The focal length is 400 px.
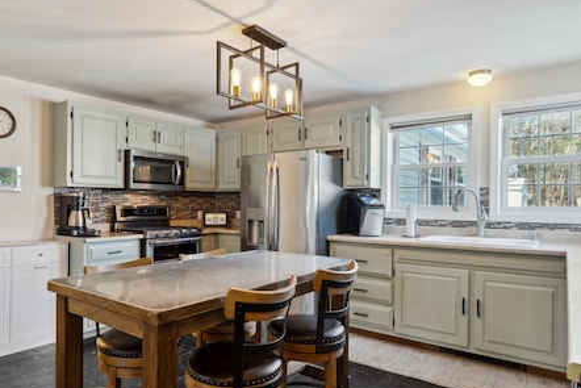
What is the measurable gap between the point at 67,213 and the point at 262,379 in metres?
3.06

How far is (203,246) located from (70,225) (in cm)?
146

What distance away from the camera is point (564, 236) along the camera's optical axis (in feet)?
11.3

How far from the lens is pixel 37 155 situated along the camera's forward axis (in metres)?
3.62

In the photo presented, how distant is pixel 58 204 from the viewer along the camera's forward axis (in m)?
3.74

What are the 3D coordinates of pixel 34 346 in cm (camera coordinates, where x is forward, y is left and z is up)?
(316, 219, -131)

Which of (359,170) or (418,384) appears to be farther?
(359,170)

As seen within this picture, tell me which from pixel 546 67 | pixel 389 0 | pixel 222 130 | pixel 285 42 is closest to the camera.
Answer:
pixel 389 0

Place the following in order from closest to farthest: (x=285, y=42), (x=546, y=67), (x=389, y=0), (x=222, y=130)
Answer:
1. (x=389, y=0)
2. (x=285, y=42)
3. (x=546, y=67)
4. (x=222, y=130)

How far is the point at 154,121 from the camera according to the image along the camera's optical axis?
4.34m

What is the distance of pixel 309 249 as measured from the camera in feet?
12.5

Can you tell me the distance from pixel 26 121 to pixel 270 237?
8.45 feet

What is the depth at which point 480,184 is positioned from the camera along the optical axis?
3.84 m

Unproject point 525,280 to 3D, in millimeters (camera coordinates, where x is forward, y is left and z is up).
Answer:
(3016, -1671, -631)

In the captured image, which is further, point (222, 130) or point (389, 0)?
point (222, 130)

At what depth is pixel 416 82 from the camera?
3.90 meters

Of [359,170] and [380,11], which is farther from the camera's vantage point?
[359,170]

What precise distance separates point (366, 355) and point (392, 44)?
7.85ft

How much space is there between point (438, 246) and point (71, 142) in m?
3.37

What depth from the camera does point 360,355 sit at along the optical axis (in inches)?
127

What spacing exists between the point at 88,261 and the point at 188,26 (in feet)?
7.10

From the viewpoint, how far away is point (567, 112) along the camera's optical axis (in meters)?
3.61

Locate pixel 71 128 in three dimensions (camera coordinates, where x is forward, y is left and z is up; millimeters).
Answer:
(3602, 2065, 618)
